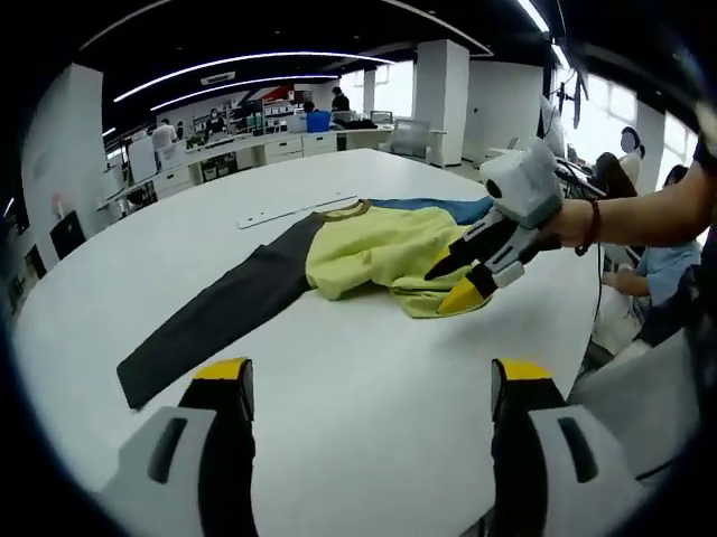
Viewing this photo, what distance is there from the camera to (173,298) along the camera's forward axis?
264mm

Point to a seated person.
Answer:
(660, 280)

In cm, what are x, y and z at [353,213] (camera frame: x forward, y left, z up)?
(47.3, 3.2, 10.2)

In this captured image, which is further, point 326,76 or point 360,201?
point 326,76

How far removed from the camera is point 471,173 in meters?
3.69

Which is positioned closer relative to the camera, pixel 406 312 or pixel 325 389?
pixel 325 389

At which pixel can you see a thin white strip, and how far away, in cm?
(291, 209), 49.8 cm

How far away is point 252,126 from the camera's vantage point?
14.101 feet

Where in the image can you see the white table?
(370, 436)

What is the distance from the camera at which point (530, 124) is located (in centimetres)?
311.9

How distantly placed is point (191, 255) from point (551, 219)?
549 millimetres

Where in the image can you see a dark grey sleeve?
(214, 318)

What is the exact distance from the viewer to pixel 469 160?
4.58 m

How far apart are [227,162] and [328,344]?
4815mm

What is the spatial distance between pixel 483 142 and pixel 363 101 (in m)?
3.62

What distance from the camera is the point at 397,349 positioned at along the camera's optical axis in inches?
8.93

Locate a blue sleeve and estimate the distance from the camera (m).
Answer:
(464, 210), 0.506 m

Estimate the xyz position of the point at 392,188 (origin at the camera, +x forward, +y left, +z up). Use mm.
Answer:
(622, -64, 204)

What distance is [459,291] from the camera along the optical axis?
0.22 metres

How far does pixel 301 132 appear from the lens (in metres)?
2.32

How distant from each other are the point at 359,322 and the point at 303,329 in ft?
0.20

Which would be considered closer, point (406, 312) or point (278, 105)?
point (406, 312)
